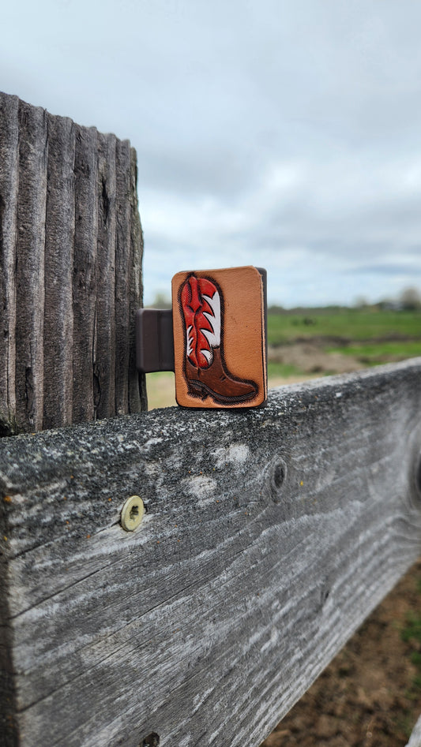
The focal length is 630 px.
The tooled leather patch at pixel (211, 349) — depth?
[1] 487 mm
[2] 85 mm
[3] 272 mm
[4] 152 mm
3
From this photo, how wide is the tooled leather patch at pixel (211, 349)?
[1] 34 mm
[2] 56 mm
1
The tooled leather patch at pixel (211, 349): how long?
[1] 84 mm
[2] 58 mm
2
